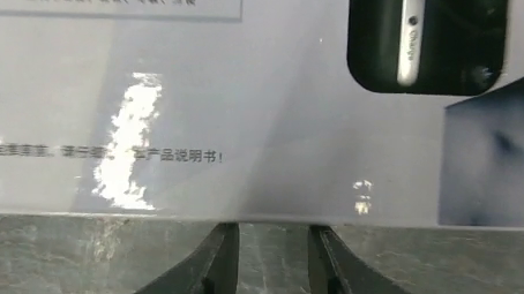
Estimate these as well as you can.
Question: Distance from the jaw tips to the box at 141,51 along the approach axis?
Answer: 29 millimeters

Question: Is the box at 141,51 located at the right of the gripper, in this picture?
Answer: No

